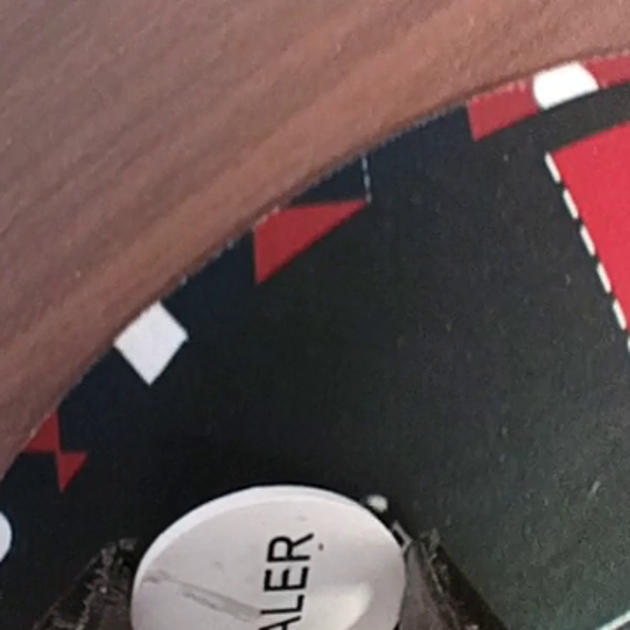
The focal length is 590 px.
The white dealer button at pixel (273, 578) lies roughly 8 mm from the fingertips.
